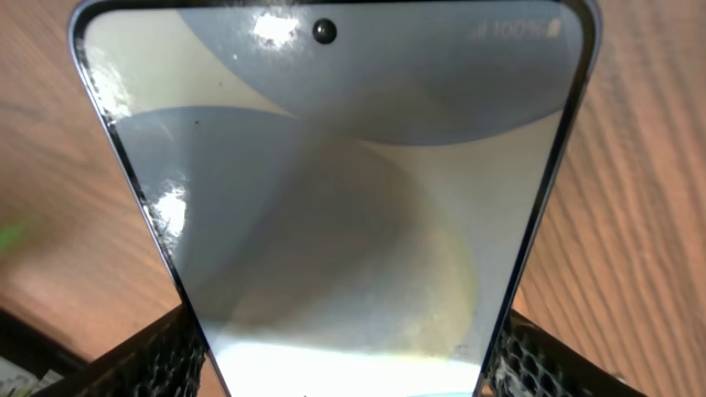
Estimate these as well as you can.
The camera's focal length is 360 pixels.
Between pixel (552, 342) and pixel (156, 264), what's the distance in inches? Return JSON.
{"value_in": 8.5}
Camera-wise, pixel (361, 328) or pixel (406, 98), which is closer? Return JSON.
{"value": "pixel (406, 98)"}
How far is pixel (375, 244) from me, looking through this camera in inches? Return JSON.
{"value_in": 2.6}
Of pixel (552, 342) and pixel (156, 264), which is a longer way from the camera? Return JSON.
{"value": "pixel (156, 264)"}
How far from the camera would you say pixel (436, 286) is in inches? Return JSON.
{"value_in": 2.8}
Can you estimate how far pixel (378, 254) is from pixel (375, 244) in inches? Return JSON.
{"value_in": 0.1}
